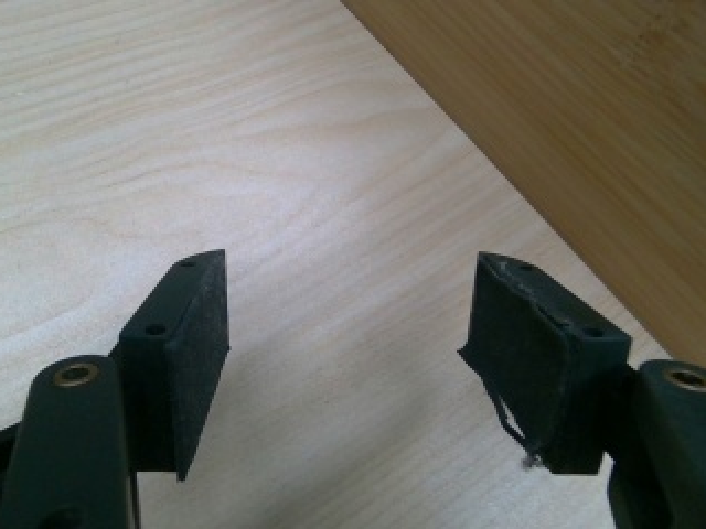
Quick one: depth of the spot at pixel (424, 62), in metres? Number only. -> 0.162
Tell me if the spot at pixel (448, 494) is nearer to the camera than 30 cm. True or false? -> true
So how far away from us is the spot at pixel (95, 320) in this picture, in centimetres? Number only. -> 11.1
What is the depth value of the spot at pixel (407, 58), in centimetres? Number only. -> 16.7
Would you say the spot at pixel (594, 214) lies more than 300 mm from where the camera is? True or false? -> false
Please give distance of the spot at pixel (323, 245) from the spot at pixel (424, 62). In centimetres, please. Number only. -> 7.6
